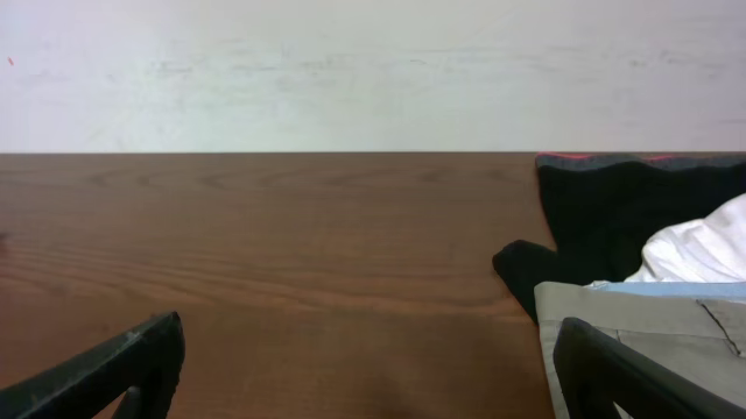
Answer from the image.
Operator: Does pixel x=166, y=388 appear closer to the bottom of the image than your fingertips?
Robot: Yes.
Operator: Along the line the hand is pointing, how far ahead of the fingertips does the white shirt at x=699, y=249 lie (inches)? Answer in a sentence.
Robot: Measured along the approach axis, the fingertips are short of the white shirt at x=699, y=249 by 8.0 inches.
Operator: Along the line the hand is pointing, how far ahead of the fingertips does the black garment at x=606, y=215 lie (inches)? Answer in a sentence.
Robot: Measured along the approach axis, the fingertips are short of the black garment at x=606, y=215 by 11.7 inches.
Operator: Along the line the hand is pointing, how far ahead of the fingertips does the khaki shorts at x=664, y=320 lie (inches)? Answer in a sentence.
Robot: Measured along the approach axis, the fingertips are short of the khaki shorts at x=664, y=320 by 6.0 inches.
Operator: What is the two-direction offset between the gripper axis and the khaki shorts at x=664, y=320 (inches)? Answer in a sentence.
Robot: To center the khaki shorts at x=664, y=320 on the tool axis, the gripper moves 8.8 inches right and 4.9 inches down.
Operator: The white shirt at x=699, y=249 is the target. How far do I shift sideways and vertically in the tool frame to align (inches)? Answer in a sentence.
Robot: The sideways and vertical offset from the gripper's axis to the white shirt at x=699, y=249 is 11.0 inches right and 3.6 inches down.
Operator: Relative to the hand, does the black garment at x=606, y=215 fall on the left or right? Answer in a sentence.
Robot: With respect to the fingers, the black garment at x=606, y=215 is located on the right.
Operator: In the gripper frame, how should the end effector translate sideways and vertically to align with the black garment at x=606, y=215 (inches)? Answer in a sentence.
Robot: The sideways and vertical offset from the gripper's axis to the black garment at x=606, y=215 is 10.1 inches right and 4.2 inches down.
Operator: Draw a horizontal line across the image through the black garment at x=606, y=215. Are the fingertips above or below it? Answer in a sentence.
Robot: In the image, the fingertips are below the black garment at x=606, y=215.
